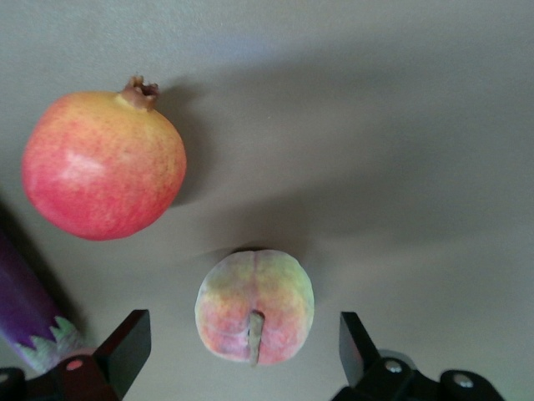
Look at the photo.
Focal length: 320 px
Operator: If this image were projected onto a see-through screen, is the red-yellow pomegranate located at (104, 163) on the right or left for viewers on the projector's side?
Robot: left
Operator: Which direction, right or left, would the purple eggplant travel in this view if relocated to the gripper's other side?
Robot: right
